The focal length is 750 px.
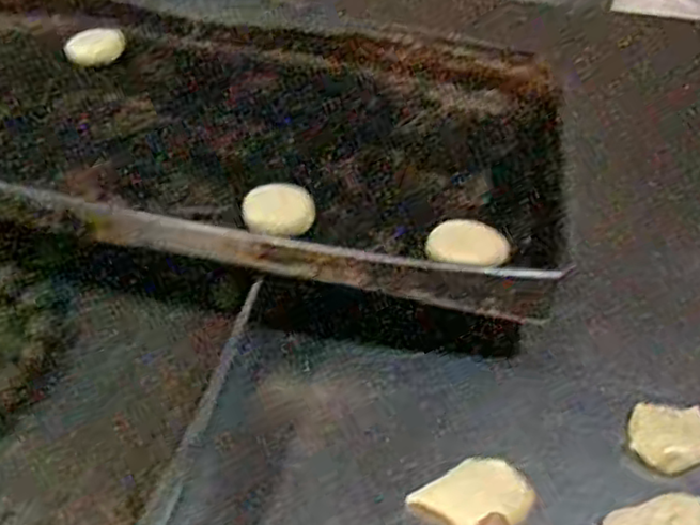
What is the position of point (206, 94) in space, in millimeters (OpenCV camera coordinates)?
(-160, -188, 822)

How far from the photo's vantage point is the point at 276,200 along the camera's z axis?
675mm

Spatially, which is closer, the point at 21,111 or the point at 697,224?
the point at 697,224

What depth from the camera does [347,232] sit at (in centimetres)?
71.7

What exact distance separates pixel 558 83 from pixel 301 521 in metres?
0.523

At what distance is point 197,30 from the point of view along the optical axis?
2.991 ft

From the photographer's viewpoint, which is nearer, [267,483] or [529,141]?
[267,483]

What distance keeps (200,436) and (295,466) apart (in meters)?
0.079

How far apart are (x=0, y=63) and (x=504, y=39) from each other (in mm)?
599

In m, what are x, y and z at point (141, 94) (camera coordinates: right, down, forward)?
(-0.235, -0.190, 0.828)

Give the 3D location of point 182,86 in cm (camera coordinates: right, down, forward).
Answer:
(-19.1, -20.1, 83.4)

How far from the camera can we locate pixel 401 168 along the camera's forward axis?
2.550 feet

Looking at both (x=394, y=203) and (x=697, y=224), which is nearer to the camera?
(x=697, y=224)

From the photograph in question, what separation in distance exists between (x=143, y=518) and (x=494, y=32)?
639mm

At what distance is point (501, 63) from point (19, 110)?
1.761 feet

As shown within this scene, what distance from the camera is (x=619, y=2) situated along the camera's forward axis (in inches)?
91.34

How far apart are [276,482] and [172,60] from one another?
52.5 cm

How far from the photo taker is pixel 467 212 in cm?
75.3

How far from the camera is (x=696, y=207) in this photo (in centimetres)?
63.7

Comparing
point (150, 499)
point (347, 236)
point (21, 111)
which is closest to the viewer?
point (150, 499)

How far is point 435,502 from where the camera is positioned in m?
0.565

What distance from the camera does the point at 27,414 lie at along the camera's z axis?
2.021 feet

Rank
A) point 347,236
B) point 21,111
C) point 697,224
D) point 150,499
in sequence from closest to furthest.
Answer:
point 150,499, point 697,224, point 347,236, point 21,111
